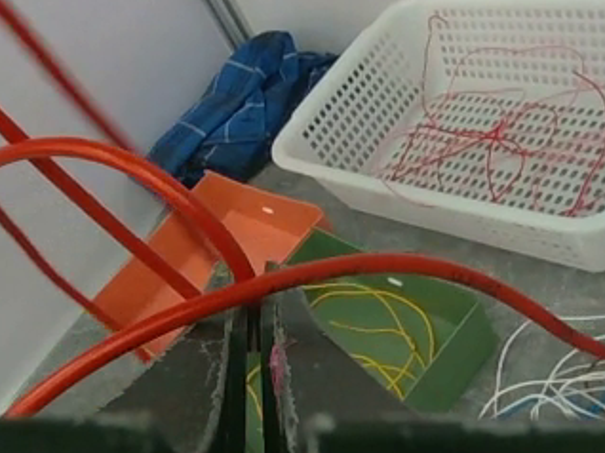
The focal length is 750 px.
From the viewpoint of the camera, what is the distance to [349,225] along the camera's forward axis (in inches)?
29.87

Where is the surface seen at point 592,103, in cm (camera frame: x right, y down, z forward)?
(27.7, -11.8, 71.6)

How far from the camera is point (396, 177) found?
30.31 inches

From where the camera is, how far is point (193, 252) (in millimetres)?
826

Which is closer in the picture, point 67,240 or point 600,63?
point 600,63

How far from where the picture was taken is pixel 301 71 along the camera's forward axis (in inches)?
34.77

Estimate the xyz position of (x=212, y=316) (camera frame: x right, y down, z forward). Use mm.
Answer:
(-14, 14, 115)

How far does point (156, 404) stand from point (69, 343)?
2.605 ft

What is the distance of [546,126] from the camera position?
72.4 centimetres

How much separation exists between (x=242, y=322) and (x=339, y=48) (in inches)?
34.39

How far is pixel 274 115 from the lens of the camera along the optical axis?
0.873m

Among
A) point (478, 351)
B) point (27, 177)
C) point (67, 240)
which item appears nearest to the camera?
point (478, 351)

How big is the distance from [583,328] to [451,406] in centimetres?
11.5

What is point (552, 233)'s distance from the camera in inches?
20.47

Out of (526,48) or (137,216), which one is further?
(137,216)

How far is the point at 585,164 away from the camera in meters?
0.673

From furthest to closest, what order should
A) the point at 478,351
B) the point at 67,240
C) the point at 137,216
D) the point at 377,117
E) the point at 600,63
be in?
the point at 137,216, the point at 67,240, the point at 377,117, the point at 600,63, the point at 478,351

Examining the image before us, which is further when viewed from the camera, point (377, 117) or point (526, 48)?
point (377, 117)

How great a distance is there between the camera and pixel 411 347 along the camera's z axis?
2.059 feet

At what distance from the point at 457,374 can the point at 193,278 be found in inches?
13.38

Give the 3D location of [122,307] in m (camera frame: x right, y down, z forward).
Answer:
(-0.189, 0.084, 0.781)

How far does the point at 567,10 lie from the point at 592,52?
46 mm

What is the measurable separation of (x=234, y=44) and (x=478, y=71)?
37.8cm
